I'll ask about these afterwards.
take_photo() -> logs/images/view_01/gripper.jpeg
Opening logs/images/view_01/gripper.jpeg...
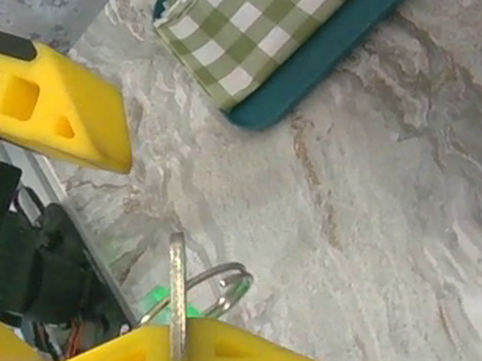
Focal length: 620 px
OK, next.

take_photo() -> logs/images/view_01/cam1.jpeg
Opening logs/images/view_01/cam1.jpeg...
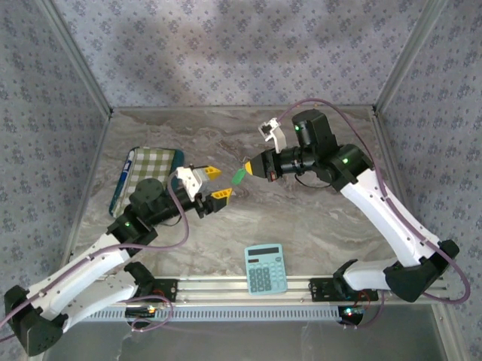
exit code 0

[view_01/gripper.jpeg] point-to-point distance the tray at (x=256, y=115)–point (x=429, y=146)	14 cm
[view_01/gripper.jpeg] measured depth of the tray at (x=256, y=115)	52 cm
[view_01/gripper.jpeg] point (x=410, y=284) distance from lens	42 cm
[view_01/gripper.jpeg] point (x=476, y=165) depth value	42 cm
